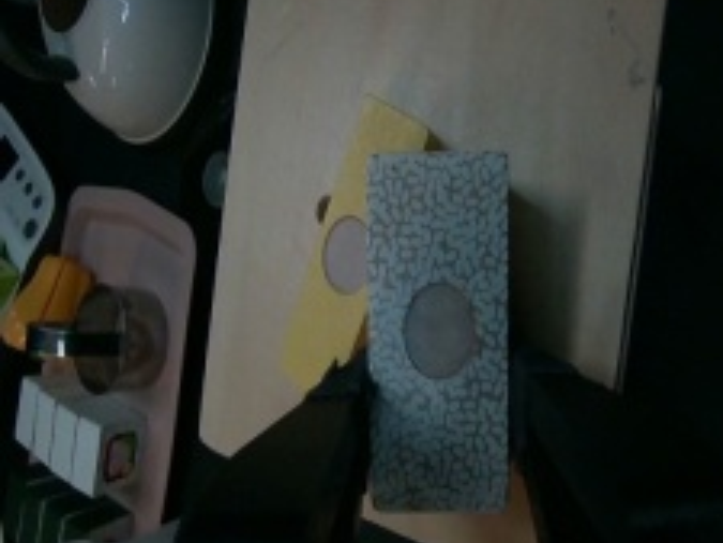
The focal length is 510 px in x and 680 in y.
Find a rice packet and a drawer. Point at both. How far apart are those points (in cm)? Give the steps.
Rice packet: pixel (438, 316), depth ~ 12.2 cm
Drawer: pixel (592, 91), depth ~ 14.4 cm
Offset across the image ~ 6.6 cm
Depth offset = 14.4 - 12.2 = 2.2 cm
Total distance = sqrt(offset across the image**2 + depth offset**2) = sqrt(6.6**2 + 2.2**2) = 7.0 cm
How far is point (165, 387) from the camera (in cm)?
33.8
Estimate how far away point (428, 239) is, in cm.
12.2
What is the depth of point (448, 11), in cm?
16.2
